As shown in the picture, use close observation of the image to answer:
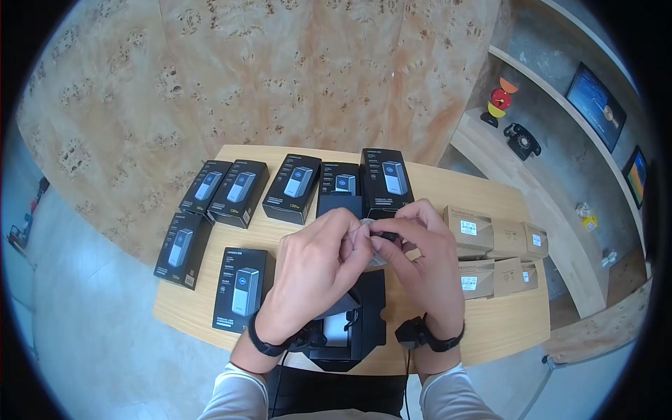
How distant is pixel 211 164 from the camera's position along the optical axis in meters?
0.56

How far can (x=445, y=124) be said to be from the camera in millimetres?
1101

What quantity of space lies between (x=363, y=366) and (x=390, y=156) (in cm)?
46.5

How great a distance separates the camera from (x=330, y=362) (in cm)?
31.6

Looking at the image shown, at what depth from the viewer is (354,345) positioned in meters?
0.34

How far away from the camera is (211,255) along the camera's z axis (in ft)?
1.55

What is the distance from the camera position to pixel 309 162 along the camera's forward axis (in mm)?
570

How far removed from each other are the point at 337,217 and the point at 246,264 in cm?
30.3

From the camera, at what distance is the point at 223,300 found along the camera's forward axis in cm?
37.0

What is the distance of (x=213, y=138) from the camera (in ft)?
2.82

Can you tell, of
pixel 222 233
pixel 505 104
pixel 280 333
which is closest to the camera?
pixel 280 333

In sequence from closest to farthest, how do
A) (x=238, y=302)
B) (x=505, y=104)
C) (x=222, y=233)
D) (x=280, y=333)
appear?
1. (x=280, y=333)
2. (x=238, y=302)
3. (x=222, y=233)
4. (x=505, y=104)

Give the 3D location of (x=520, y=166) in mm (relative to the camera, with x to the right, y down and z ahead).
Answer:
(1023, -260, 805)

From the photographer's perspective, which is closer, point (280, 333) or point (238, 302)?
point (280, 333)

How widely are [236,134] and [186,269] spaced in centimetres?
75.4

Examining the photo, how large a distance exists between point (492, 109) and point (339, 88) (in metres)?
0.89

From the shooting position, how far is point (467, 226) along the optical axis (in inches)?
16.60

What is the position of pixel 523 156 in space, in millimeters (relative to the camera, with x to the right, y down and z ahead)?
(1008, -302, 759)

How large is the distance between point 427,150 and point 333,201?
3.646ft

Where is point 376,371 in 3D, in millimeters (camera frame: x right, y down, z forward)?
(85, 296, 321)

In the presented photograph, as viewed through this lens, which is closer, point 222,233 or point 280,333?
point 280,333

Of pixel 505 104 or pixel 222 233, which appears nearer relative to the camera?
pixel 222 233

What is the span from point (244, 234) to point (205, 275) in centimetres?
14.6
